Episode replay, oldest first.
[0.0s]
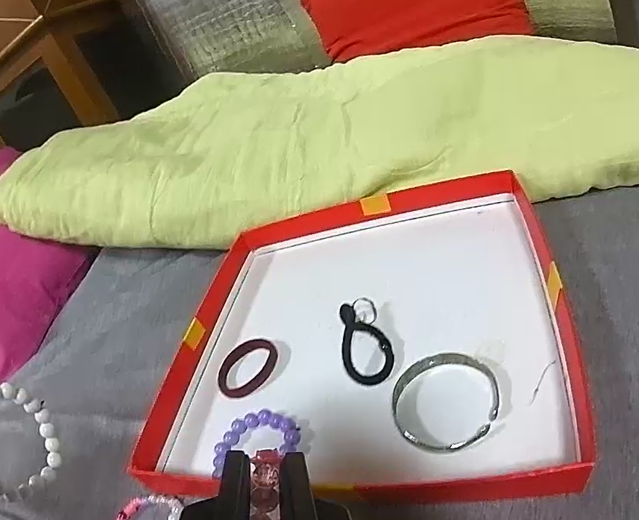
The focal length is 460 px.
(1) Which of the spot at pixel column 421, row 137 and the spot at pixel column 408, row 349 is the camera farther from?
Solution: spot at pixel column 421, row 137
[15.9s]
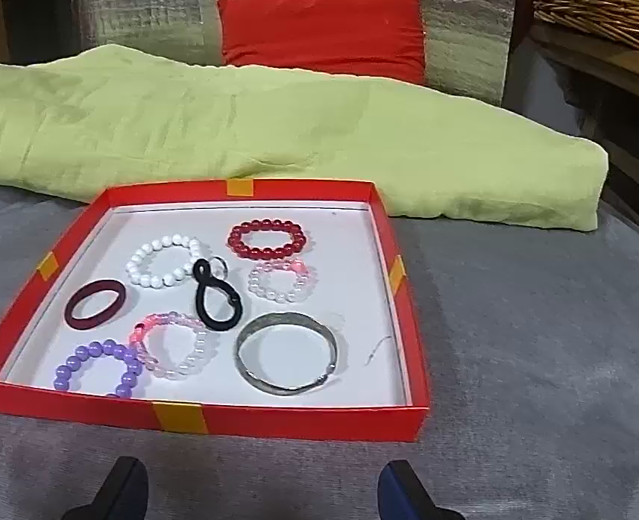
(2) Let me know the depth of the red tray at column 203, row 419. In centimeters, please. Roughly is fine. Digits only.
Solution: 21
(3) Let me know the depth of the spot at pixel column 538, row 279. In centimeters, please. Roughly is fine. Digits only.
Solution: 38
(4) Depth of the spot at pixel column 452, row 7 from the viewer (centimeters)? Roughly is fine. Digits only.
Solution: 84
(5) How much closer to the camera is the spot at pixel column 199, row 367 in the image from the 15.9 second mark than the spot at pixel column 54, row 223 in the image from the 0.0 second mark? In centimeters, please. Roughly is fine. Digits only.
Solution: 23
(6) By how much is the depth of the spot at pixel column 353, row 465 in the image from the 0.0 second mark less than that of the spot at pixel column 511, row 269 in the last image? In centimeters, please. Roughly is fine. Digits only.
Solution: 16
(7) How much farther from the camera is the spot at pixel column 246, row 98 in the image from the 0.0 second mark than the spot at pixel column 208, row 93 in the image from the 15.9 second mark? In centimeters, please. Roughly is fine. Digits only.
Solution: 12
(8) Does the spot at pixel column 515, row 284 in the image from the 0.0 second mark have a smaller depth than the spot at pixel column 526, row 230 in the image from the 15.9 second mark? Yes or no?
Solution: yes
